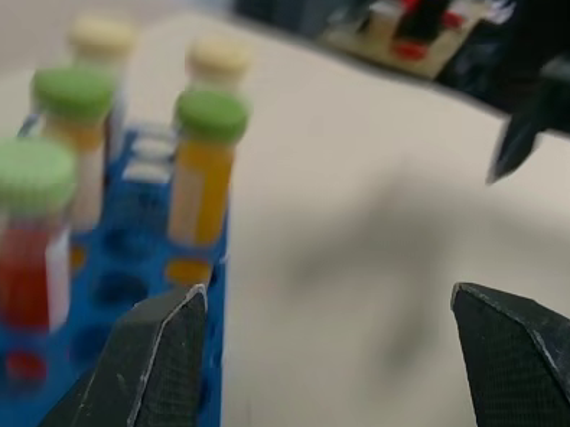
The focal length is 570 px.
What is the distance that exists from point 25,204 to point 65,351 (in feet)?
0.218

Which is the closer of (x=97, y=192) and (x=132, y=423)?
(x=132, y=423)

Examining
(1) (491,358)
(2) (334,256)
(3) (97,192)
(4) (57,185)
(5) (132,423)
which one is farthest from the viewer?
(2) (334,256)

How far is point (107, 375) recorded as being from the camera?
68mm

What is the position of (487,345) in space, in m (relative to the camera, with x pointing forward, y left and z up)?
(0.088, -0.032, -0.021)

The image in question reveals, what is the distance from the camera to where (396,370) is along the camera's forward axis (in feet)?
0.984

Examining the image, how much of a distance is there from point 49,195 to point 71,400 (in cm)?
14.4

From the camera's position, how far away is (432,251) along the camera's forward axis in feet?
1.309

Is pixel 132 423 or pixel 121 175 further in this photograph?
pixel 121 175

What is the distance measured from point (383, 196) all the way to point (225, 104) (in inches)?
8.41

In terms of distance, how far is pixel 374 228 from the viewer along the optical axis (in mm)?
410

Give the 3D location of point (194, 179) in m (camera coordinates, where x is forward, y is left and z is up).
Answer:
(0.270, 0.043, 0.016)

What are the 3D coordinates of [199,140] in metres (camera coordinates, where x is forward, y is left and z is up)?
(0.257, 0.038, 0.033)

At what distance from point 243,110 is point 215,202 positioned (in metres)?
0.047

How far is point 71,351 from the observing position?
0.744ft

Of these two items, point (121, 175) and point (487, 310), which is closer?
point (487, 310)

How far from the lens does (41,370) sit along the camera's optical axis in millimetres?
216

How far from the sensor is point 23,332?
22.5 cm

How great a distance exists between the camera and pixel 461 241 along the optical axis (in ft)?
1.370

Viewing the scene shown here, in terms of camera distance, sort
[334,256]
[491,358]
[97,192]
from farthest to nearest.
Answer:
[334,256]
[97,192]
[491,358]

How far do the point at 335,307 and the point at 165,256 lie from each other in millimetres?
107

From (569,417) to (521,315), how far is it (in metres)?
0.019

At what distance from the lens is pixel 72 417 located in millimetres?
64
